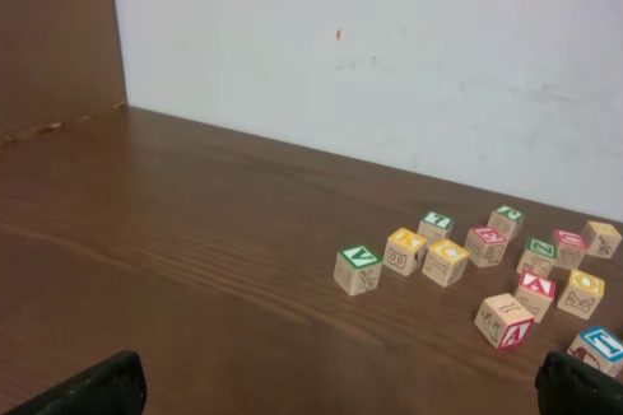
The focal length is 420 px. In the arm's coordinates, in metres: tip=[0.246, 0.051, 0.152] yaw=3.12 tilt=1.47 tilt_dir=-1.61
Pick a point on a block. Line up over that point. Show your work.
Block: at (582, 294)
Going straight down, the gripper lands: below the picture
Gap right in the picture ≈ 0.243 m
Gap up in the picture ≈ 0.223 m
Picture right, in the arm's axes = (cos(yaw), sin(yaw)) = (cos(3.12), sin(3.12)) = (-1.000, 0.022)
Picture up, in the arm's axes = (-sin(yaw), cos(yaw)) = (-0.022, -1.000)
Move = gap right * picture right + gap up * picture up = 0.243 * (-1.000, 0.022) + 0.223 * (-0.022, -1.000) = (-0.248, -0.218) m
Target = tip + move = (0.246, 0.051) + (-0.248, -0.218) = (-0.002, -0.167) m
Length of the move = sqrt((-0.248)^2 + (-0.218)^2) = 0.330 m
Lined up before the move (within 0.02 m)? 0.330 >= 0.02, so no
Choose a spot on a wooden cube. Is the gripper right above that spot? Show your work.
Wooden cube: at (503, 320)
Going straight down, the gripper lands: below the picture
Gap right in the picture ≈ 0.149 m
Gap up in the picture ≈ 0.173 m
Picture right, in the arm's axes = (cos(yaw), sin(yaw)) = (cos(3.12), sin(3.12)) = (-1.000, 0.022)
Picture up, in the arm's axes = (-sin(yaw), cos(yaw)) = (-0.022, -1.000)
Move = gap right * picture right + gap up * picture up = 0.149 * (-1.000, 0.022) + 0.173 * (-0.022, -1.000) = (-0.153, -0.170) m
Target = tip + move = (0.246, 0.051) + (-0.153, -0.170) = (0.093, -0.119) m
Length of the move = sqrt((-0.153)^2 + (-0.170)^2) = 0.229 m
Lined up (within 0.02 m)? 0.229 >= 0.02, so no
